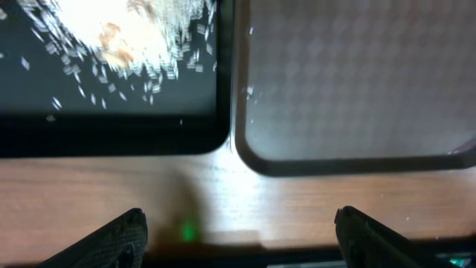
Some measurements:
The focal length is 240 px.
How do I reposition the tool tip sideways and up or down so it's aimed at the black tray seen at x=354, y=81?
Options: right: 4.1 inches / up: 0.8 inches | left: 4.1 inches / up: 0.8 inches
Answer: right: 4.1 inches / up: 0.8 inches
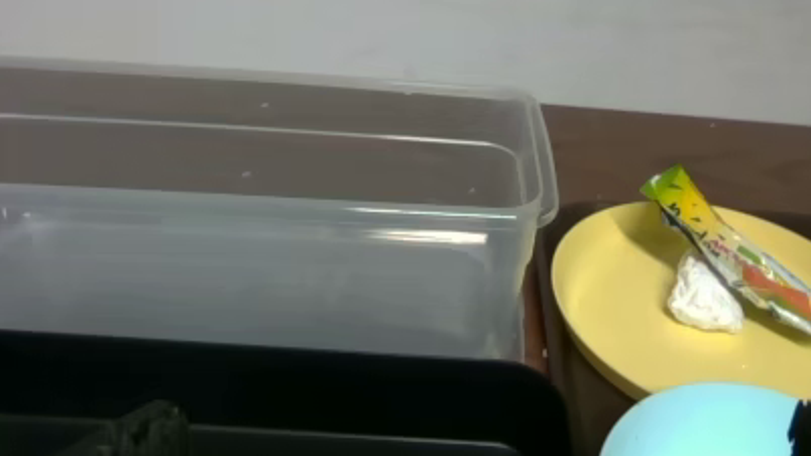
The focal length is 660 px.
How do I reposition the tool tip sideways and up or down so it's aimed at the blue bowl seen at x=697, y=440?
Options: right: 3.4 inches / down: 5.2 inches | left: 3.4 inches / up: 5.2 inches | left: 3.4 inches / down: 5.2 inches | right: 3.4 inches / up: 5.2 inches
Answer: right: 3.4 inches / down: 5.2 inches
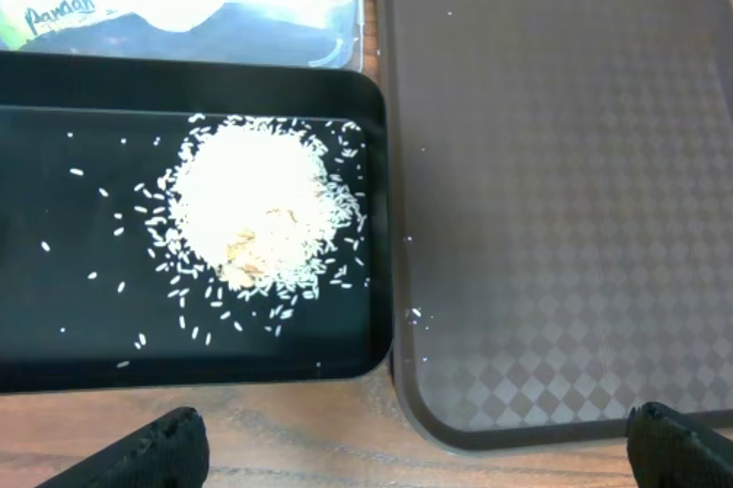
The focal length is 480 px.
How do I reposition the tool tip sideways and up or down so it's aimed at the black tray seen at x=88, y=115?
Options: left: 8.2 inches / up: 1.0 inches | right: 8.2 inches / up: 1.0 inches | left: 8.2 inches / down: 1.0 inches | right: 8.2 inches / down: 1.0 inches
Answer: left: 8.2 inches / up: 1.0 inches
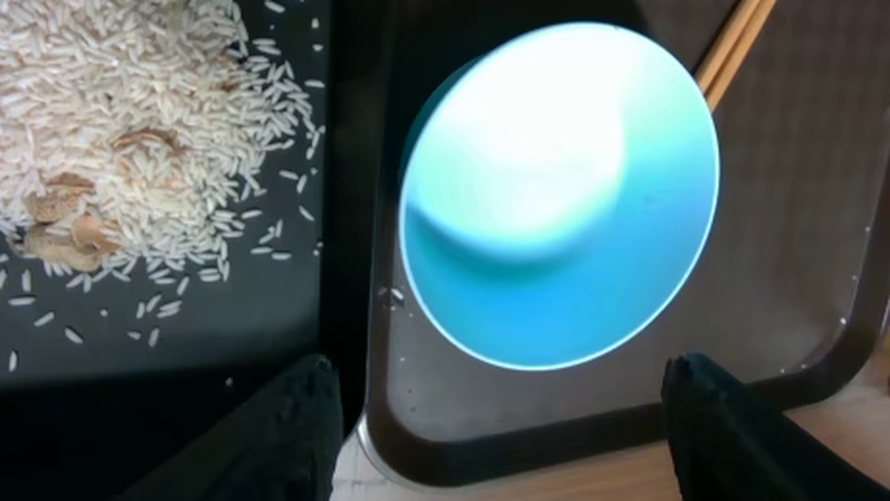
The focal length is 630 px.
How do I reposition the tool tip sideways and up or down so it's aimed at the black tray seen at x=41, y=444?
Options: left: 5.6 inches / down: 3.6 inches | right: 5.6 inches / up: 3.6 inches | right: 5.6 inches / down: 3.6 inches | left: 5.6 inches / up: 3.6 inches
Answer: left: 5.6 inches / down: 3.6 inches
